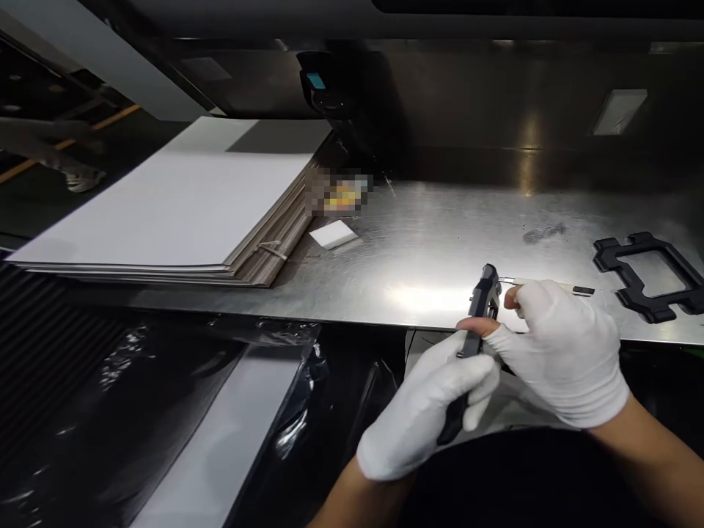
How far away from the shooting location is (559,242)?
0.310 meters

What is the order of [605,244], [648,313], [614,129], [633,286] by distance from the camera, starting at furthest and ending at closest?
[614,129], [605,244], [633,286], [648,313]

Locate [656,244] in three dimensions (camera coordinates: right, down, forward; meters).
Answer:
(0.458, -0.043, 0.215)

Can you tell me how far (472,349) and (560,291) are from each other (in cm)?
10.2

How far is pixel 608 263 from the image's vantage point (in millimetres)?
240

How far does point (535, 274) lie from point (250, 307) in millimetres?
457

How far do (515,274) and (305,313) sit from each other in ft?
1.106

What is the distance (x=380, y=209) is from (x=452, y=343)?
1.362 ft

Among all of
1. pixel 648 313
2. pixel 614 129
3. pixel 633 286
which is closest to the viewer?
pixel 648 313

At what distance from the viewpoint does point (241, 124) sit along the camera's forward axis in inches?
28.03

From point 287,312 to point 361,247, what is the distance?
0.174m

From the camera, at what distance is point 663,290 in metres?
0.188

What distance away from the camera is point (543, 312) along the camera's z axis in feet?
0.414

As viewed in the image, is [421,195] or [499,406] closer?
[499,406]

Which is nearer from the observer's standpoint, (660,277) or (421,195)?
(660,277)

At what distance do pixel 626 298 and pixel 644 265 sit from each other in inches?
3.67

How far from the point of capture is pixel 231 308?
1.731 ft

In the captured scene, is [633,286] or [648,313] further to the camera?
[633,286]

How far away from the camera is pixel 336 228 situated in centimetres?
51.3

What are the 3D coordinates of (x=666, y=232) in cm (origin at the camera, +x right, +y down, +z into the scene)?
(49.6, -7.5, 21.8)

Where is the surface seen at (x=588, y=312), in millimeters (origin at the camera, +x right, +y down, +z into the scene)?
(158, 50, 123)

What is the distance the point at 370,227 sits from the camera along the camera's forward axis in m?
0.514

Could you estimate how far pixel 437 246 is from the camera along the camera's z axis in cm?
41.6
